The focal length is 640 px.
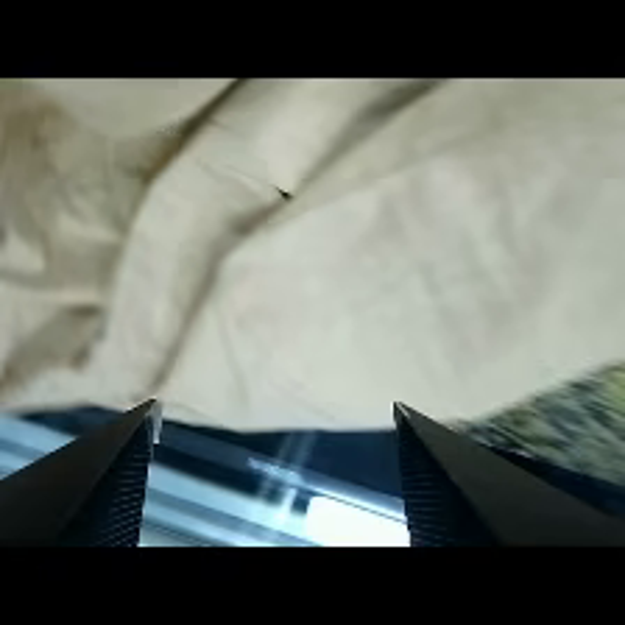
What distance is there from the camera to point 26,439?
374 mm

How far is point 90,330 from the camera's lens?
0.34 metres

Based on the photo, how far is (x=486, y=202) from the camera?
254mm

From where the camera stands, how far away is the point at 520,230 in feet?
0.83

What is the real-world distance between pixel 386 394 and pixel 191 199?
12.9 centimetres

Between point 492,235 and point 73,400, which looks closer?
point 492,235

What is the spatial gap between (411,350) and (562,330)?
0.06 metres

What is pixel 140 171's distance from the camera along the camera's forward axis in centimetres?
30.8

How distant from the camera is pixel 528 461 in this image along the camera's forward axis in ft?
0.95

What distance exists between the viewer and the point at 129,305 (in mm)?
324

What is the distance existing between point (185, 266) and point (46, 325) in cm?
9.2

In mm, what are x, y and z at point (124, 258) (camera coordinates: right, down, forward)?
(-73, -44, 319)

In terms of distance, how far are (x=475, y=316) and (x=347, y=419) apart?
0.08m

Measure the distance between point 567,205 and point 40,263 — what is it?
25.2 centimetres

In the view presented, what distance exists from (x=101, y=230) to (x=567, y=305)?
0.717ft

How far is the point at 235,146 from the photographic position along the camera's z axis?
28.4cm

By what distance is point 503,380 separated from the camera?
0.903 ft

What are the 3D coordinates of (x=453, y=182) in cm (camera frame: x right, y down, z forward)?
(7.3, -6.6, 25.6)

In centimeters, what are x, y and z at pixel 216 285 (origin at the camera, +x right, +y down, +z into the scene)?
(-2.6, -2.9, 30.2)
